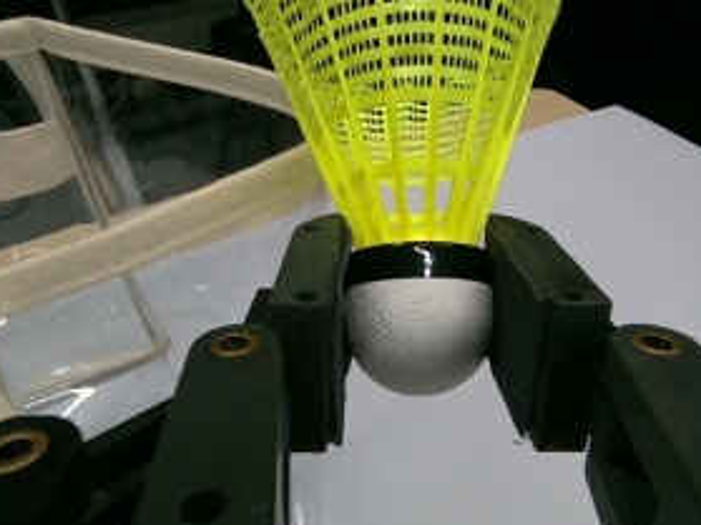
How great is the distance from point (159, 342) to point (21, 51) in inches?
7.79

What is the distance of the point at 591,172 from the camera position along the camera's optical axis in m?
0.47

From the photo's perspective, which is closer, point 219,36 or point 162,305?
point 162,305

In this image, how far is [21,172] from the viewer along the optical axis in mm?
206

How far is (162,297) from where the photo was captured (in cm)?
36.8

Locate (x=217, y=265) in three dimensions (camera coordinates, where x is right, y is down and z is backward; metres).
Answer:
(-0.093, 0.002, -0.388)

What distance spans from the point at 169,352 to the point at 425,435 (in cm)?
16.0

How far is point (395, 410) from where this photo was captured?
0.30 m

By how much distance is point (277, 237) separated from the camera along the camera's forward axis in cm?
40.8

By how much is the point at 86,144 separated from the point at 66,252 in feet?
0.37

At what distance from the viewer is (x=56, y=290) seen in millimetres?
124

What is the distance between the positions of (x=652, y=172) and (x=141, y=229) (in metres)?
0.47

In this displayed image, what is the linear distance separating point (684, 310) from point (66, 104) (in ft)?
1.21

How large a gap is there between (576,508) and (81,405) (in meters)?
0.27

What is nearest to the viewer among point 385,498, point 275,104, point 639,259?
point 275,104

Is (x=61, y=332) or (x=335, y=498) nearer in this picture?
(x=335, y=498)

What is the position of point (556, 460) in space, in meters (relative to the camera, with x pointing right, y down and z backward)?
(0.108, 0.104, -0.279)

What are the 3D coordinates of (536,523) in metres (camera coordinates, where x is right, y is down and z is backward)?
(0.090, 0.126, -0.256)

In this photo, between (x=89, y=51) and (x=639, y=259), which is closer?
(x=89, y=51)

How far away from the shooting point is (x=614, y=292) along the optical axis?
1.189ft

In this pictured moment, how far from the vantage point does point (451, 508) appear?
0.862 feet

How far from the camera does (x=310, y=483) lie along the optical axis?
0.27 metres

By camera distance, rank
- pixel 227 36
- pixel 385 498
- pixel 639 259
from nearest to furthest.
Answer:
pixel 385 498
pixel 639 259
pixel 227 36
